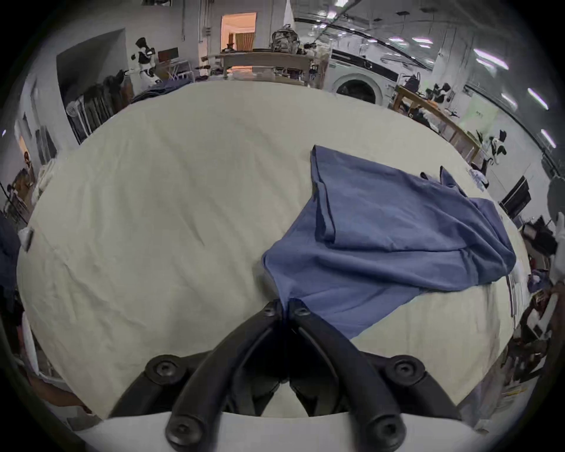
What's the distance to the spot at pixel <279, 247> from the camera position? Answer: Roughly 16.6 cm from the viewpoint.
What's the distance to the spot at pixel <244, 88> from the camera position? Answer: Roughly 50.9 cm from the viewpoint.
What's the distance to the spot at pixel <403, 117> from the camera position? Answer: Roughly 65.4 cm from the viewpoint.
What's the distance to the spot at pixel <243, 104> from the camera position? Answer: Roughly 37.5 cm from the viewpoint.
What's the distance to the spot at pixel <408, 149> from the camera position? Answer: Roughly 37.5 cm from the viewpoint.
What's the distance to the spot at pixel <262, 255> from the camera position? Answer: Roughly 16.1 cm from the viewpoint.
